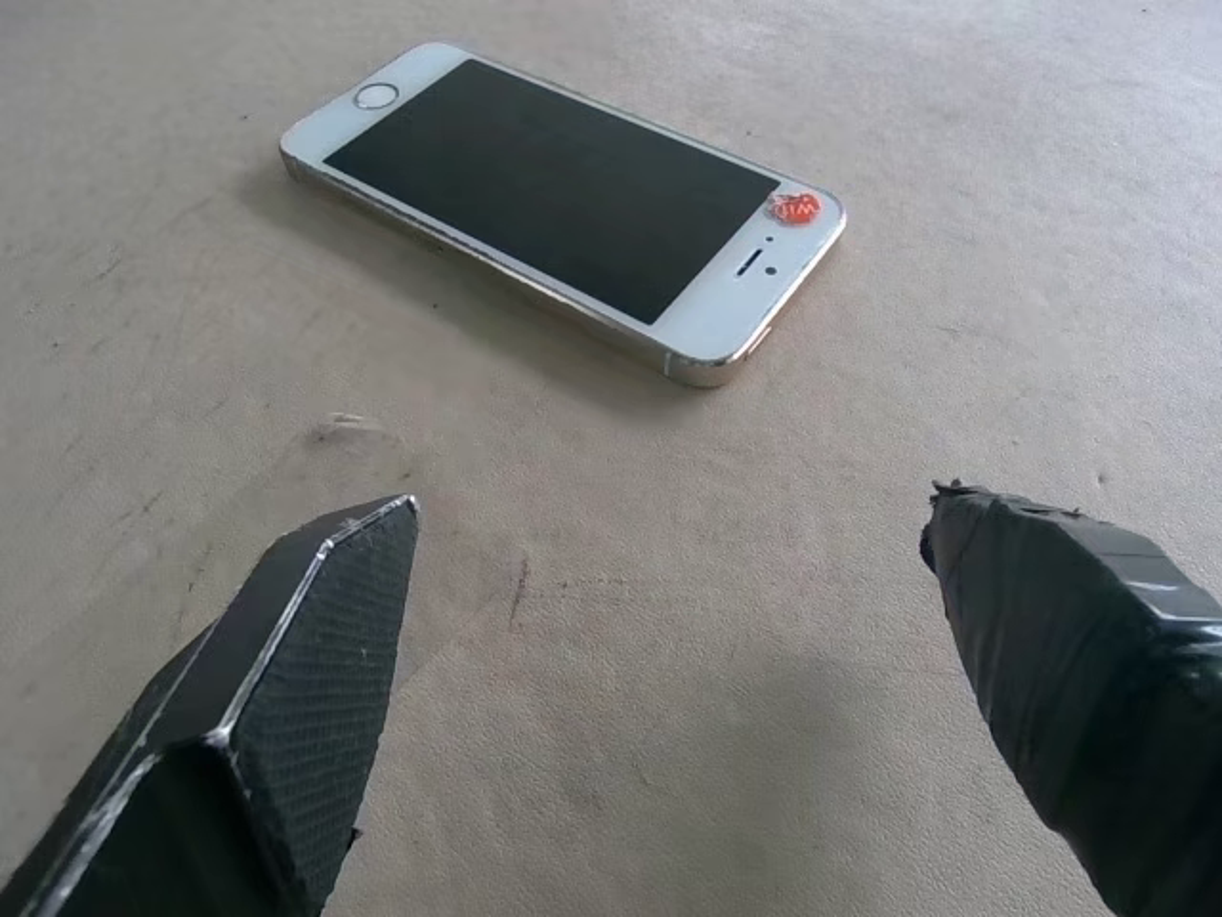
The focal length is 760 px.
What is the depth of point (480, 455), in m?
0.14
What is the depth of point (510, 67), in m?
0.20
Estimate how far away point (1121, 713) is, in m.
0.06
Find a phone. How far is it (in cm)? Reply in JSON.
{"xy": [673, 243], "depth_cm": 15.8}
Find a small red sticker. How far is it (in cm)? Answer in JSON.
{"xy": [791, 209], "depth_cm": 16.4}
